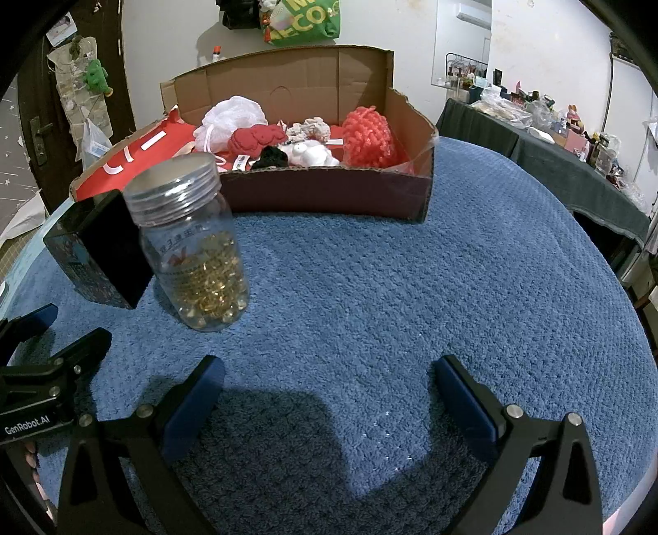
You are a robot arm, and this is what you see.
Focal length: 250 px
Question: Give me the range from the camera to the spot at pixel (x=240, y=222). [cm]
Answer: The camera is 17.4 centimeters from the spot at pixel (x=240, y=222).

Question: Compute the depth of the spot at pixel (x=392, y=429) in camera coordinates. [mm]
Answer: It's 87 millimeters away.

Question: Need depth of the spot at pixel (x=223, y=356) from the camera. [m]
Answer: About 0.109 meters.

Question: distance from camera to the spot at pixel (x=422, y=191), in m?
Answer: I'd say 0.148 meters.

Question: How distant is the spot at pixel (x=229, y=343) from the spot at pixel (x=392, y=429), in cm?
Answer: About 8.4 centimeters apart.

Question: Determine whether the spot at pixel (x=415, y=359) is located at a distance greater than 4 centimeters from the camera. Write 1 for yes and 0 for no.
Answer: 1

